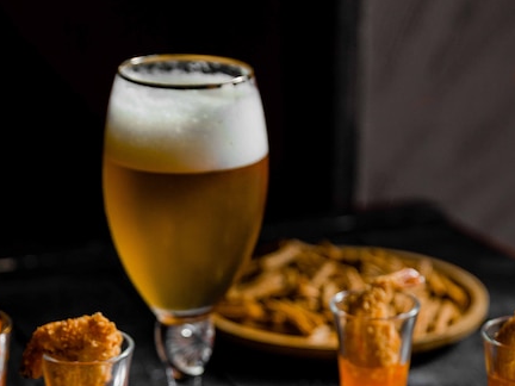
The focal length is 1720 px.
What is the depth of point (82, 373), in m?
0.73
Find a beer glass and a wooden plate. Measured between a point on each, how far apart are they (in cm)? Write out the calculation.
Beer glass: pixel (185, 223), depth ≈ 79.2 cm
Wooden plate: pixel (330, 350), depth ≈ 86.6 cm
Difference in the image plane ≈ 9.3 cm
Depth difference = 86.6 - 79.2 = 7.4 cm
Distance = √(difference in the image plane² + depth difference²) = √(9.3² + 7.4²) = 11.9 cm
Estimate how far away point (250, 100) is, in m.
0.80
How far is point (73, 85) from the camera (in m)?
1.21
